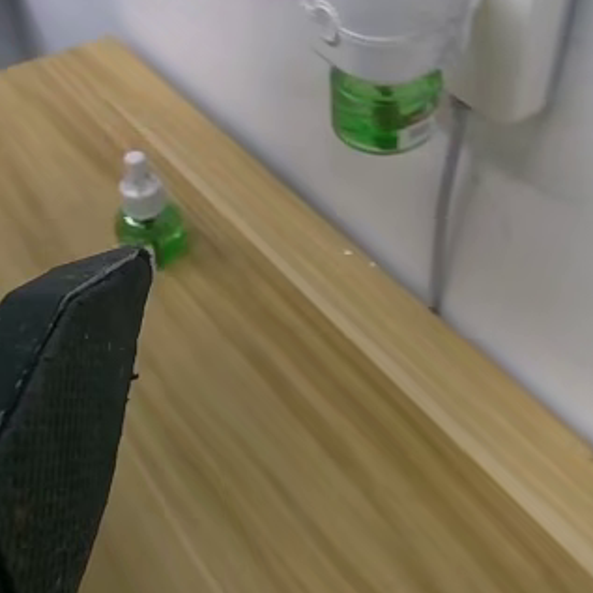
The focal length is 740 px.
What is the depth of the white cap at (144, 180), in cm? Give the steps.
Real size ≈ 4.2 cm
Opposite edges: (144, 154), (144, 219)
Apparent size = 219 - 154 = 65 px
Depth = focal length · real size / apparent size = 740 · 4.2 / 65 = 47.8 cm
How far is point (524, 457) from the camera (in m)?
0.385
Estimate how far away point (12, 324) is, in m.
0.073
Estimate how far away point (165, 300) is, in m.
0.455
